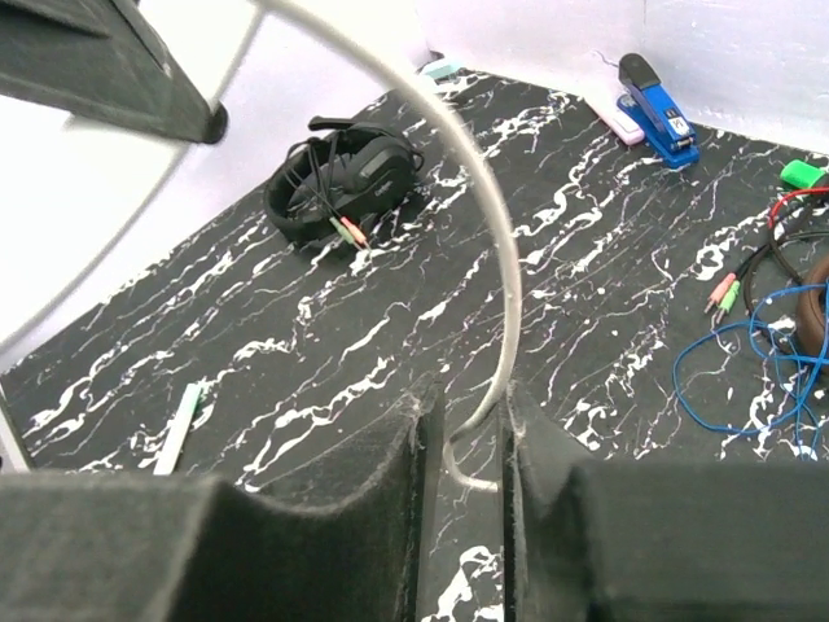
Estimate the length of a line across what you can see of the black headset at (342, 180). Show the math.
Actual size ≈ 16.4 cm
Edge pixels: (297, 243), (383, 126)
Apparent size = sqrt((383 - 297)^2 + (243 - 126)^2) = 145 px
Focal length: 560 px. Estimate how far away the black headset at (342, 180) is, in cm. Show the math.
Distance from the camera = focal length * actual size / apparent size = 560 * 16.4 / 145 = 63.3 cm
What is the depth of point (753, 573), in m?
0.030
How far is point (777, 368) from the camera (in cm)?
41.5
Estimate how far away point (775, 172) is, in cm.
54.7
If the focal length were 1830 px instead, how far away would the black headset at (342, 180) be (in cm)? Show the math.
Distance from the camera = focal length * actual size / apparent size = 1830 * 16.4 / 145 = 207.0 cm
